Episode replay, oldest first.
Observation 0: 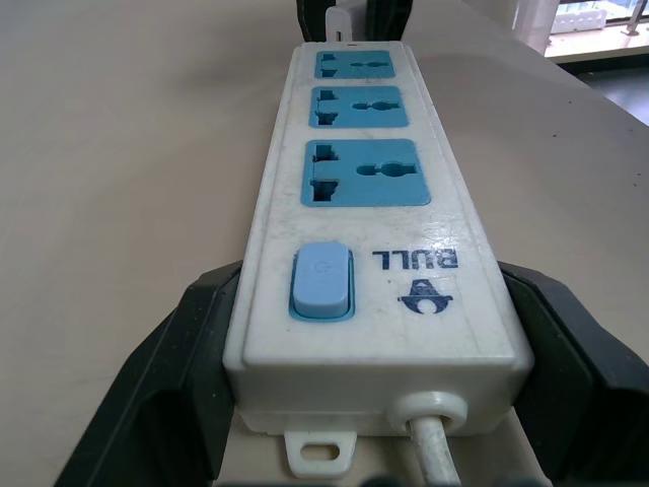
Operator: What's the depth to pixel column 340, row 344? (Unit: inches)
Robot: Roughly 2.9 inches
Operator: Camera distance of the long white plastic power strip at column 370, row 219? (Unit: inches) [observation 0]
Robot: Roughly 3.8 inches
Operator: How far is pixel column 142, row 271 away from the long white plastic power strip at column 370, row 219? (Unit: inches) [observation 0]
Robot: Roughly 3.3 inches
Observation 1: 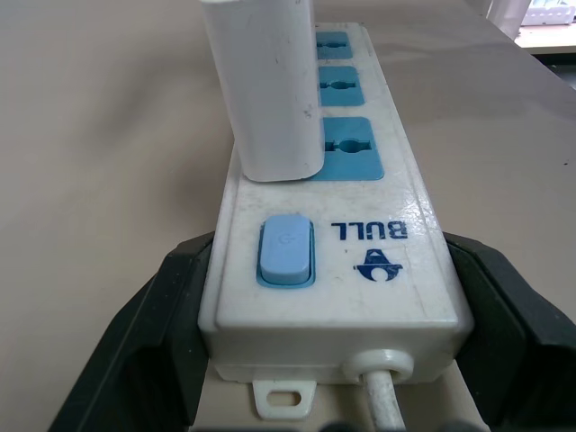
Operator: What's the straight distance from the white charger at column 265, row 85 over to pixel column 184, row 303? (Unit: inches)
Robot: Roughly 2.0 inches
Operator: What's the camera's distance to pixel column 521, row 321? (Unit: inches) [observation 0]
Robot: Roughly 3.0 inches
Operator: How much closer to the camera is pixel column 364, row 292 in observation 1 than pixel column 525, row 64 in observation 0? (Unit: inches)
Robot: 6.5 inches
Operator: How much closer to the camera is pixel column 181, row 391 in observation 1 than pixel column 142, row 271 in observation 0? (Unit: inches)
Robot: 2.7 inches
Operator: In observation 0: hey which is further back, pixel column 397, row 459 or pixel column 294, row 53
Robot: Pixel column 294, row 53
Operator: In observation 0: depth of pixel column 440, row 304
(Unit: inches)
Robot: Roughly 3.1 inches
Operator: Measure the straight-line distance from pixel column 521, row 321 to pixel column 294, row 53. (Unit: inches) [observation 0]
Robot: Roughly 6.3 inches
